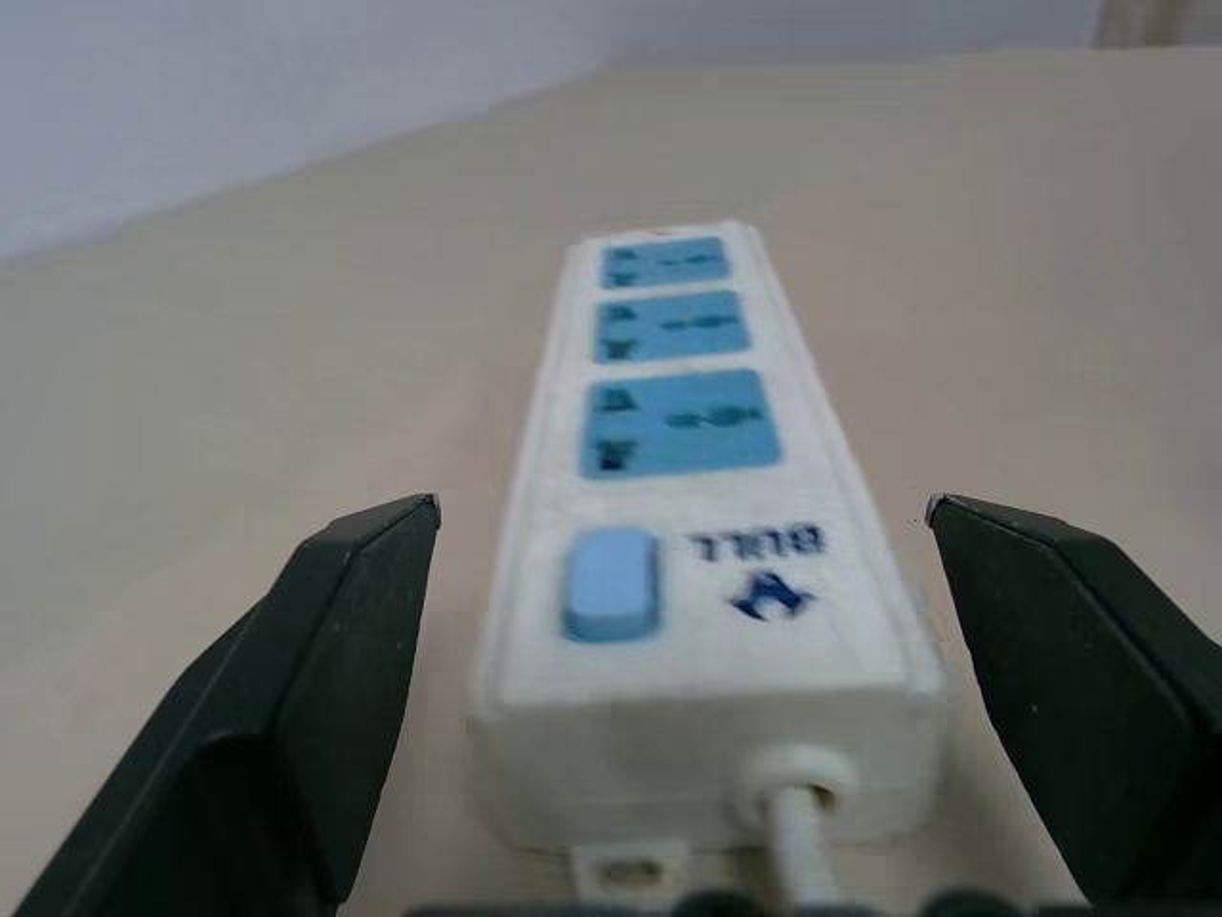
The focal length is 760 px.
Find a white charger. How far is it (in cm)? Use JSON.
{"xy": [711, 669], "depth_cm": 8.6}
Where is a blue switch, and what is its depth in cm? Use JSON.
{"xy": [613, 562], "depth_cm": 9.8}
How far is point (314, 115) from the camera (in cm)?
59.9
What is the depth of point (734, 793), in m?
0.09
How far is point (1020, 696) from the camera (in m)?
0.08
